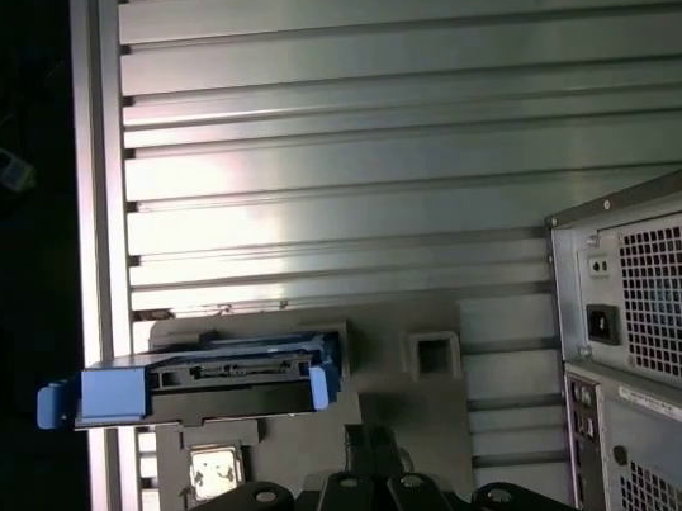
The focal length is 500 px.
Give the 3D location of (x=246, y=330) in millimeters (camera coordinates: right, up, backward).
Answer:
(-67, -53, -356)

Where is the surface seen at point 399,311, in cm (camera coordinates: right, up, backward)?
(4.2, -3.9, -35.4)

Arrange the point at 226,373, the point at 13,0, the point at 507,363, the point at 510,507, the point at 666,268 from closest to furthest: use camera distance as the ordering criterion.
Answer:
the point at 510,507, the point at 226,373, the point at 666,268, the point at 507,363, the point at 13,0

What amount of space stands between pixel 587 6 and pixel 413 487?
0.389m

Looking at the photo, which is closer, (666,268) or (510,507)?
(510,507)

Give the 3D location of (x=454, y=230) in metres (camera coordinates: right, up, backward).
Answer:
(0.082, 0.018, -0.361)

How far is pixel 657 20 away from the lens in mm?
368

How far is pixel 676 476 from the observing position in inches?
9.06

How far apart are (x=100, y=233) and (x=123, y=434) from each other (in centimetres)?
14.5

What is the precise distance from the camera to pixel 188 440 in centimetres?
33.8

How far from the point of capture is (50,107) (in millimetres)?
1200

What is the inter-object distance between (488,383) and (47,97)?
1.270 meters

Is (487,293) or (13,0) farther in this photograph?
(13,0)

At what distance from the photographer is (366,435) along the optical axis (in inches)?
6.02

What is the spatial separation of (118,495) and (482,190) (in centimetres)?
34.1

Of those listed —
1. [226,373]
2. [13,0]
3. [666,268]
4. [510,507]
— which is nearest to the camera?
[510,507]

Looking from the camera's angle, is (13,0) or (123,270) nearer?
(123,270)

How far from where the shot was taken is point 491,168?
14.31 inches

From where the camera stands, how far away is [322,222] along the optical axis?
1.190 feet

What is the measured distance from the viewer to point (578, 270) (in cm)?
34.2

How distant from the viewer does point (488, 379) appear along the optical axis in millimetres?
354

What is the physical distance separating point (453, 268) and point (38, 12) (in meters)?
1.337

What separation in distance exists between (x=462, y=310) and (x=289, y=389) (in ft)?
0.621
